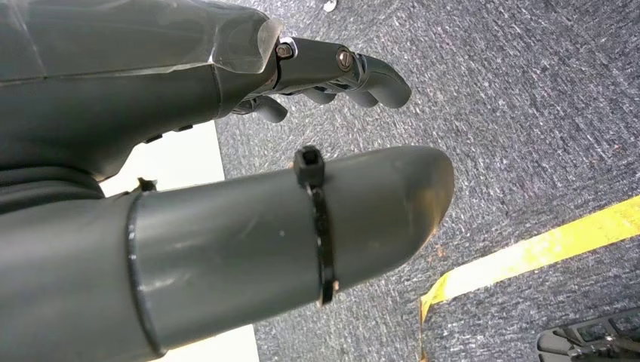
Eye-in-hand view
* **the spot at pixel (613, 52) → the spot at pixel (189, 144) length (mm):** 1171
* **the spot at pixel (490, 146) depth value (mm):** 555
* **camera-to-spot at pixel (449, 290) distance (mm):** 589
* **camera range to the spot at pixel (613, 52) (mm):** 445
* **nearer of the spot at pixel (396, 326) and the spot at pixel (189, 144):** spot at pixel (396, 326)
